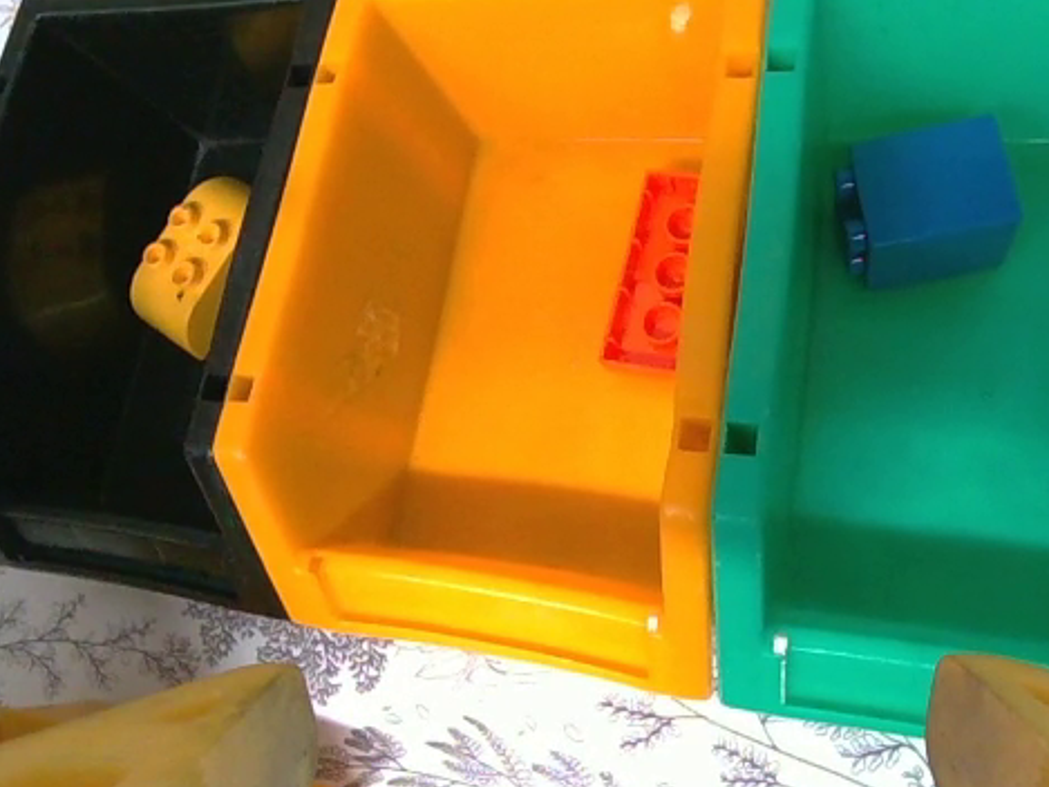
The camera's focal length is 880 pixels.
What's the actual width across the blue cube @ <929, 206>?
4.6 centimetres.

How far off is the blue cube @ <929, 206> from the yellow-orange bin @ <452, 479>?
16.0 centimetres.

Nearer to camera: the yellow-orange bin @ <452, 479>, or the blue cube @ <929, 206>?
The blue cube.

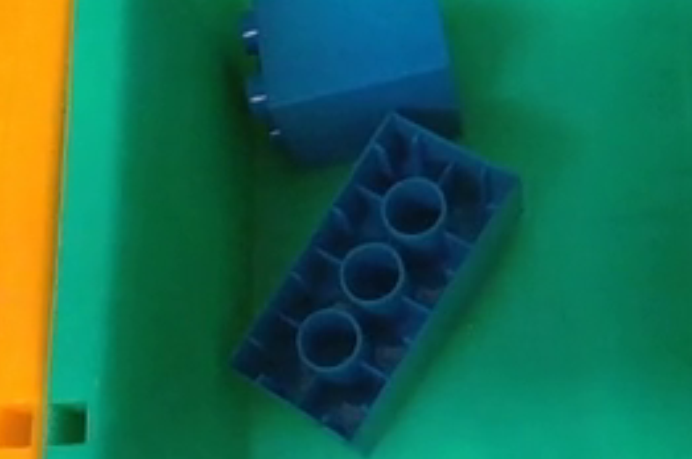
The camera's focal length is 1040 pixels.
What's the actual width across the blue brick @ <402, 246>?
3.2 centimetres.

